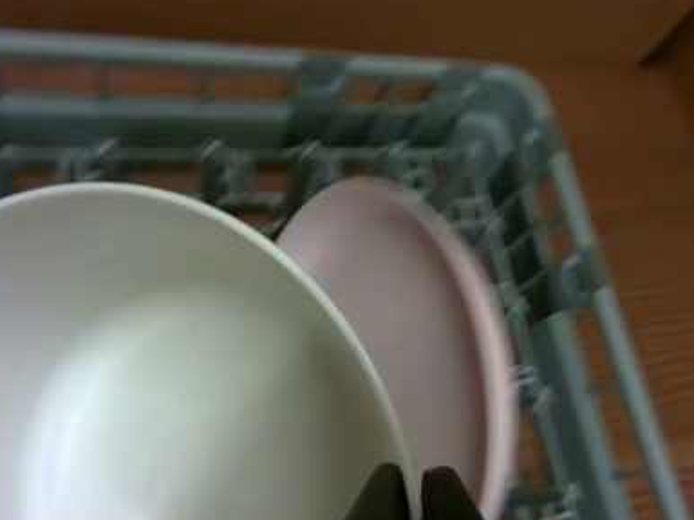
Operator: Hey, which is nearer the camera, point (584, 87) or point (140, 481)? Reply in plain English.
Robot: It looks like point (140, 481) is nearer.
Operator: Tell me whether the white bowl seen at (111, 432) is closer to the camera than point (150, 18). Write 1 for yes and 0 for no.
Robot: 1
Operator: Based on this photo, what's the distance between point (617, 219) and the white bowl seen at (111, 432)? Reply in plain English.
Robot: It comes to 458 millimetres.
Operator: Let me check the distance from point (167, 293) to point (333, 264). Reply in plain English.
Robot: Roughly 148 millimetres.
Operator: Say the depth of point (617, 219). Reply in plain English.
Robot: 487 millimetres from the camera.
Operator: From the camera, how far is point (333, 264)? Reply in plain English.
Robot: 276 millimetres or so.
